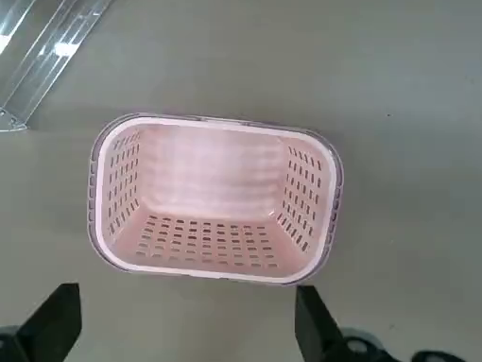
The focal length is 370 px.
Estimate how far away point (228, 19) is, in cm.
56.0
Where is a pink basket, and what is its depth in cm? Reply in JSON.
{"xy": [198, 197], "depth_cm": 61.2}
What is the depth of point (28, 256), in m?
0.636
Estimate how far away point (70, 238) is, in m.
0.630
